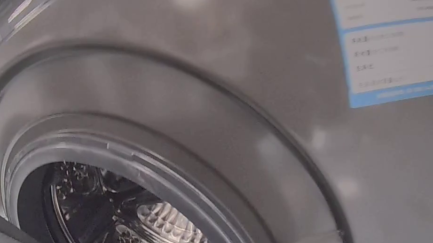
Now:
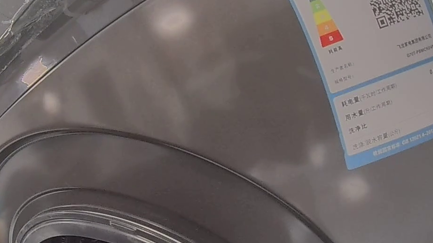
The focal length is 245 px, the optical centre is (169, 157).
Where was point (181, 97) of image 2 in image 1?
[198, 16]
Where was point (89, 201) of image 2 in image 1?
[89, 123]
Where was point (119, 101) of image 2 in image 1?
[136, 16]
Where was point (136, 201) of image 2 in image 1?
[136, 124]
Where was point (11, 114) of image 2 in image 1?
[24, 29]
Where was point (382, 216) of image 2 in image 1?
[380, 166]
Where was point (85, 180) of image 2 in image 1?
[88, 100]
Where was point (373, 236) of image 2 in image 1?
[369, 187]
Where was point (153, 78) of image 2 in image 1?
out of view
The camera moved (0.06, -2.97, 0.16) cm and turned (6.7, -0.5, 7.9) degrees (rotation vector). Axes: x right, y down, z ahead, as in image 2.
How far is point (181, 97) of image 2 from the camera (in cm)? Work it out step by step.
In image 1: (198, 16)
Lens distortion: too large to triangulate
Depth by eye ~ 12.0 cm
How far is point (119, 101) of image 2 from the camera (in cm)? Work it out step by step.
In image 1: (136, 16)
Lens distortion: too large to triangulate
Depth by eye ~ 13.2 cm
